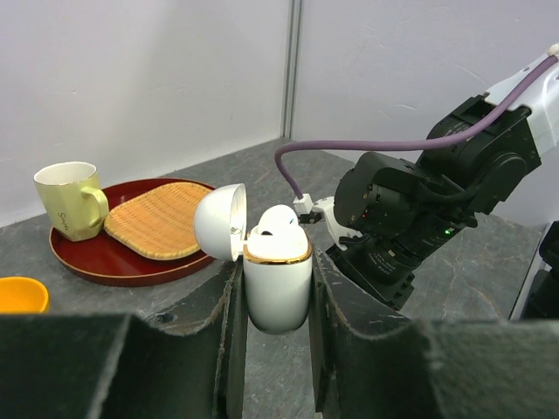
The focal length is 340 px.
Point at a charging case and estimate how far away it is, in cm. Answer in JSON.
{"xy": [276, 250], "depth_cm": 10.5}
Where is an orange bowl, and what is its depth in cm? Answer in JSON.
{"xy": [24, 294], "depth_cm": 40.3}
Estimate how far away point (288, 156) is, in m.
0.93
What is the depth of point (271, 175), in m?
0.82
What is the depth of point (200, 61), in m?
0.78
